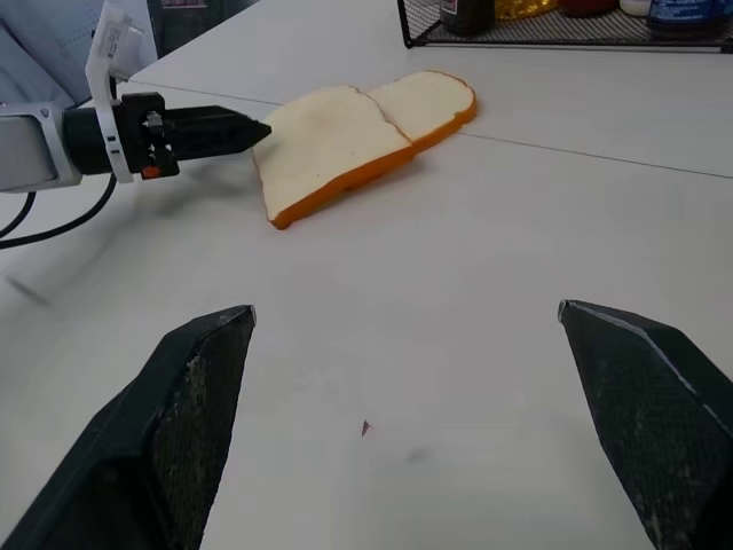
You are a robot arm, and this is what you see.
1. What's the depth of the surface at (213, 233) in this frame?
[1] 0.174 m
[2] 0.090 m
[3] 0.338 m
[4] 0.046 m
3
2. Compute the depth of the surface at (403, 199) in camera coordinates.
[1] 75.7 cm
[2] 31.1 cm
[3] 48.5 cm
2
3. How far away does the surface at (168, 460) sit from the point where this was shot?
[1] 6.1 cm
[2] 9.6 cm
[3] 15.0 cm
1
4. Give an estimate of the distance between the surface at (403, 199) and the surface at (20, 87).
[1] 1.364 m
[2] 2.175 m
1
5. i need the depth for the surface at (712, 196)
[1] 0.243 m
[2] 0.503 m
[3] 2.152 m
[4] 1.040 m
1
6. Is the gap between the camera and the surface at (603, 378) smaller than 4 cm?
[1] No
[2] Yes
1
